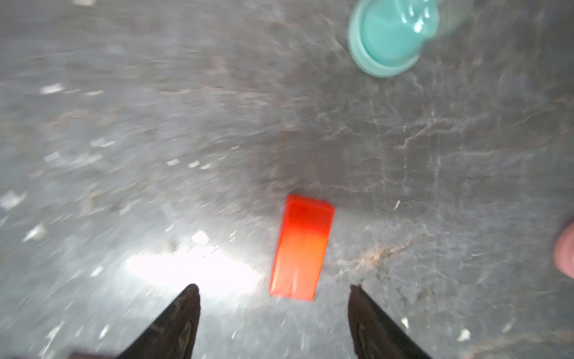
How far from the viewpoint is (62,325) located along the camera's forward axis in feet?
0.489

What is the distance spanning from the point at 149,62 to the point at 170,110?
0.094ft

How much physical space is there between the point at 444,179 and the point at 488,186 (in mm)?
31

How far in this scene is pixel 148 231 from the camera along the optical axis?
138 mm

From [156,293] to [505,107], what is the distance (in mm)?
262

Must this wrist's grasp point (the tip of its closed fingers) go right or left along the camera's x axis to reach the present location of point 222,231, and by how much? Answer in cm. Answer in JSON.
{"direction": "left", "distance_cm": 3.8}

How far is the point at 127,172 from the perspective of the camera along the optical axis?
13.3 centimetres

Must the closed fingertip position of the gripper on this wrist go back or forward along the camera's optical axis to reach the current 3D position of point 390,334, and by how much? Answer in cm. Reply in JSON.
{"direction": "back", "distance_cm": 3.0}

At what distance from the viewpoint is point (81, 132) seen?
0.423ft

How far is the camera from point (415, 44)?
0.337ft

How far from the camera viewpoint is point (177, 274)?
142 millimetres

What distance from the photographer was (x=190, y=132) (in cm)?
12.9

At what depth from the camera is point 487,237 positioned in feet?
0.466

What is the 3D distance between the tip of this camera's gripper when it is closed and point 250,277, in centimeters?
5.2

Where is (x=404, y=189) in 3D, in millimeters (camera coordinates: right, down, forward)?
(86, 6, 135)

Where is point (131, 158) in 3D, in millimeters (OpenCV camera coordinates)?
(-95, -13, 131)

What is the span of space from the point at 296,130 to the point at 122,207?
12.6 cm

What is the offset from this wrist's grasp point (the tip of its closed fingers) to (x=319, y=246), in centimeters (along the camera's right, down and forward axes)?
(2.6, -1.3, 2.8)

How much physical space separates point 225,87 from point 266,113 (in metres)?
0.030

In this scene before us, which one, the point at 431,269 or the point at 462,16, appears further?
the point at 431,269

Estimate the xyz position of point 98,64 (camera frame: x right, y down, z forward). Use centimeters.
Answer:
(-10.9, -6.6, 12.3)

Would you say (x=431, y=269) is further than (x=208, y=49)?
Yes

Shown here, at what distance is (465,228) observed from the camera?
0.141 metres

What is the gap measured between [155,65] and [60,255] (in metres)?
0.140

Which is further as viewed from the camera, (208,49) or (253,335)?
(253,335)
